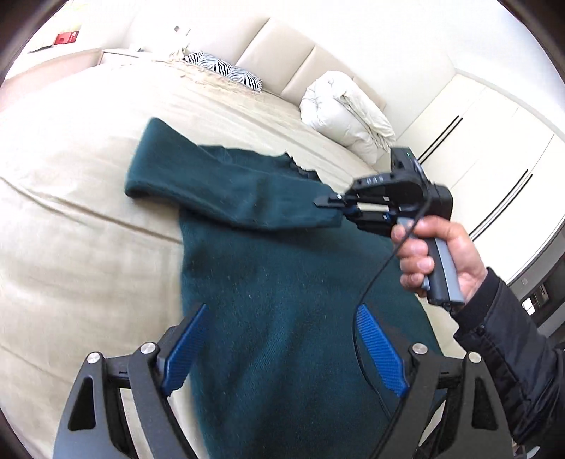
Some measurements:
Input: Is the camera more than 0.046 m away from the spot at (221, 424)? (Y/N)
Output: Y
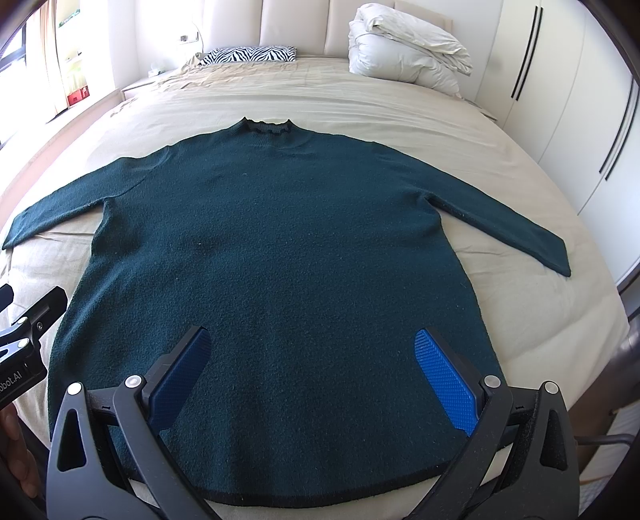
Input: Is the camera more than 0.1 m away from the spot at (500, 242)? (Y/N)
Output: Y
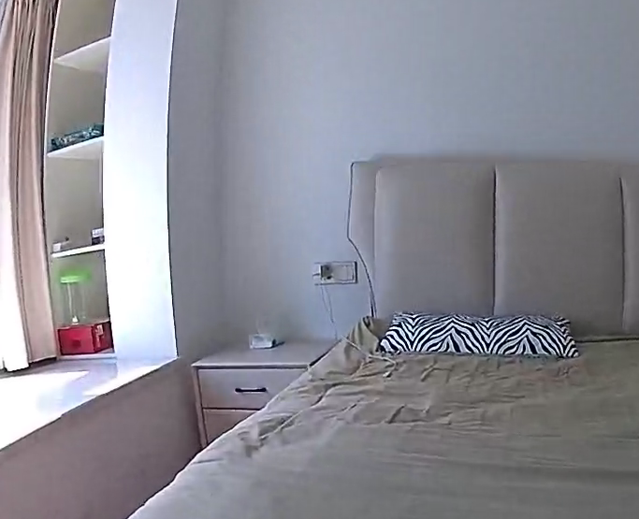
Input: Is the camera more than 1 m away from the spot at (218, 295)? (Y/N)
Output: Y
